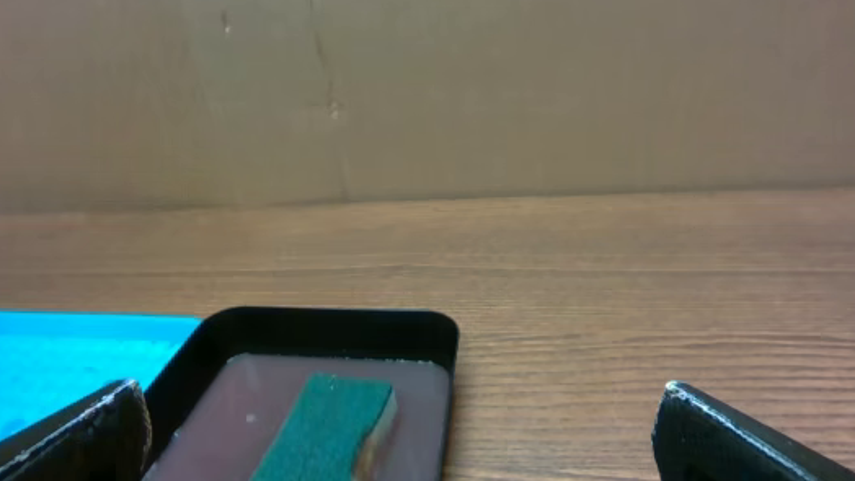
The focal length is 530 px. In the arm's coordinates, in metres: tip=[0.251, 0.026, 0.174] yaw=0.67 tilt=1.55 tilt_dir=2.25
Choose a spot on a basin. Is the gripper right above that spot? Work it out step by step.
Basin: pixel (208, 351)
Spot straight below the gripper: below the picture
Gap right in the picture ≈ -0.156 m
Gap up in the picture ≈ 0.227 m
Picture right, in the arm's axes = (cos(yaw), sin(yaw)) = (cos(0.67), sin(0.67)) = (0.784, 0.621)
Picture up, in the arm's axes = (-sin(yaw), cos(yaw)) = (-0.621, 0.784)
Move = gap right · picture right + gap up · picture up = -0.156 · (0.784, 0.621) + 0.227 · (-0.621, 0.784) = (-0.263, 0.081) m
Goal = tip + move = (0.251, 0.026) + (-0.263, 0.081) = (-0.012, 0.107) m
Distance to move = √((-0.263)² + 0.081²) = 0.275 m
Lined up (within 0.02 m)? 0.275 ≥ 0.02, so no
